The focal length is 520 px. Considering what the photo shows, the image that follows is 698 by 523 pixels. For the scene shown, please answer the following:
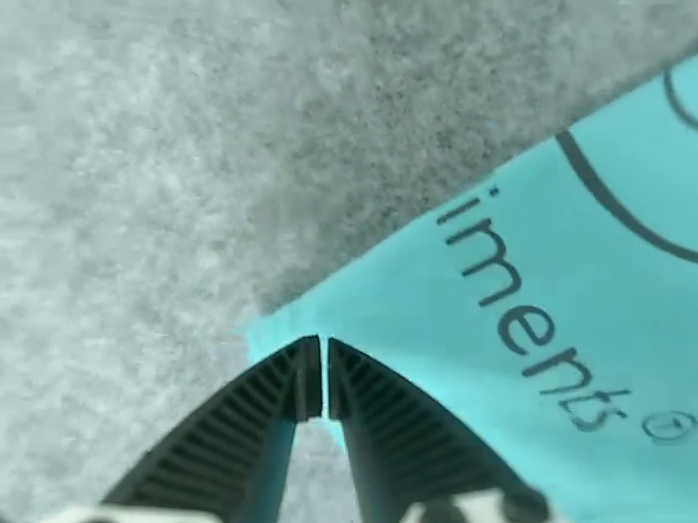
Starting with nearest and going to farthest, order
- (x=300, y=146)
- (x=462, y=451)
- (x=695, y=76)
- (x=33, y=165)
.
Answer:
(x=462, y=451) → (x=695, y=76) → (x=300, y=146) → (x=33, y=165)

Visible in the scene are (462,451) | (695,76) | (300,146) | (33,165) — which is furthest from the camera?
(33,165)

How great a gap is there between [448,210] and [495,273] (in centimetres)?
2.2

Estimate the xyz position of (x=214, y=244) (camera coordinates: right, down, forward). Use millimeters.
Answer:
(-42, -6, 166)

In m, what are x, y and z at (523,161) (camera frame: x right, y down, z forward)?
(0.046, -0.027, 0.139)

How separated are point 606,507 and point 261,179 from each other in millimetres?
132

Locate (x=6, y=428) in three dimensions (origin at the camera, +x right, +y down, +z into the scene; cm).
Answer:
(-12.9, 6.3, 19.9)

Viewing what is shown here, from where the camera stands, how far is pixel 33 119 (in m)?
0.174

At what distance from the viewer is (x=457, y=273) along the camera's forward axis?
140mm

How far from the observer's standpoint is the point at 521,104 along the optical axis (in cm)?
13.7

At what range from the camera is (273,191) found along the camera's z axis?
0.520ft

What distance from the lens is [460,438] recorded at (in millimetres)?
92

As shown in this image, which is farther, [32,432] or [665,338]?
[32,432]

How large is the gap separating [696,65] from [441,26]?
6.3 cm

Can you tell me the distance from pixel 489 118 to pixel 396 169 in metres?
0.028

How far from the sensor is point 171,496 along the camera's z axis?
3.17 inches

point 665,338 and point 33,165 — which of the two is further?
point 33,165

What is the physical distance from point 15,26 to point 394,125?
12.8 centimetres

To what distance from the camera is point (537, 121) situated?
137mm

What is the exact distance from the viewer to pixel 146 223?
17.1cm

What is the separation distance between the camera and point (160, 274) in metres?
0.172

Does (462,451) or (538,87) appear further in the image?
(538,87)

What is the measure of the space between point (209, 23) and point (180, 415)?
12.5 centimetres
